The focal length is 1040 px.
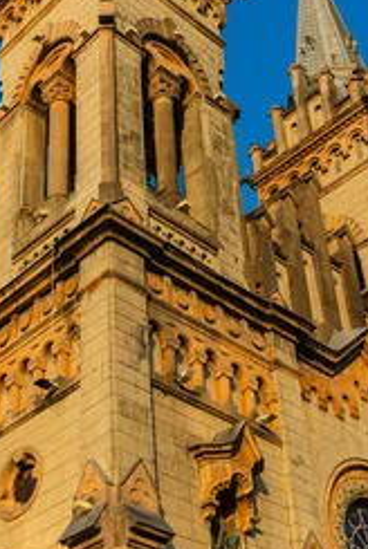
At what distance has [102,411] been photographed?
50.6 feet

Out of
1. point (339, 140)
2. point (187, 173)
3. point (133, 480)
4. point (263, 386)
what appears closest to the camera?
point (133, 480)

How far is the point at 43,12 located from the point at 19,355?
957 cm

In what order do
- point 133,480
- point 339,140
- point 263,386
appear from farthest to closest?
1. point 339,140
2. point 263,386
3. point 133,480

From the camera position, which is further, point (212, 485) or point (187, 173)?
point (187, 173)

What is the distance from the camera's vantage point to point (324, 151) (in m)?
31.0

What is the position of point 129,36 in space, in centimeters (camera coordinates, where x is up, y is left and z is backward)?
(492, 114, -2179)

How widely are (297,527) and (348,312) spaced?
788 cm

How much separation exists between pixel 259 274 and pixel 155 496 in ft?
26.8

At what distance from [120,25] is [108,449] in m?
10.4

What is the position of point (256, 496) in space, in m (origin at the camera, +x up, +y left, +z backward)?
(-3.71, -1.22, -17.26)

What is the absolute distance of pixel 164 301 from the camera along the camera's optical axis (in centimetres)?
1792

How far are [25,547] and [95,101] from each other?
8.80 meters

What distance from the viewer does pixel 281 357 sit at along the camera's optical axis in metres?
19.8

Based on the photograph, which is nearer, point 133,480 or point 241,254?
point 133,480

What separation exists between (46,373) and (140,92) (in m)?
6.62

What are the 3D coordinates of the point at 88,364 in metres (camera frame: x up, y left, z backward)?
(-1.41, 1.49, -16.25)

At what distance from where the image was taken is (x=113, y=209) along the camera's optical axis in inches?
680

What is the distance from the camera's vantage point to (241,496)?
16517mm

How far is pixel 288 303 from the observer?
2253 cm

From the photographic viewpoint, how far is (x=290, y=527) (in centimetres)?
1760

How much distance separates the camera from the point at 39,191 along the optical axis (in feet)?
74.1
